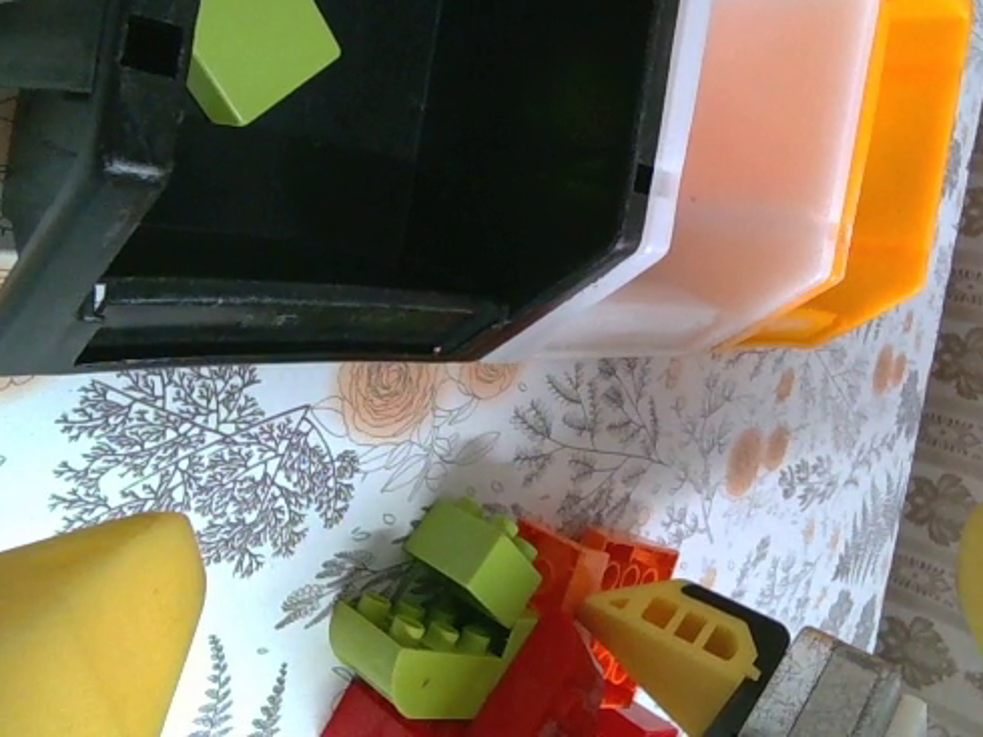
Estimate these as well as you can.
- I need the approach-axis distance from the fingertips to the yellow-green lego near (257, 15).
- 0.105 metres.
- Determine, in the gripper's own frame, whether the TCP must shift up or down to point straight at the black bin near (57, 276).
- Up.
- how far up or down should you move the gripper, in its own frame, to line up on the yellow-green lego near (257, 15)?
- Up: 0.045 metres.
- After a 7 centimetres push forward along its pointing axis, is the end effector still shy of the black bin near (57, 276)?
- Nope.
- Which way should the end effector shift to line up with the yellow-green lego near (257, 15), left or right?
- Left.
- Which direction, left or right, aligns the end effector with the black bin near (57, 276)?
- Left.
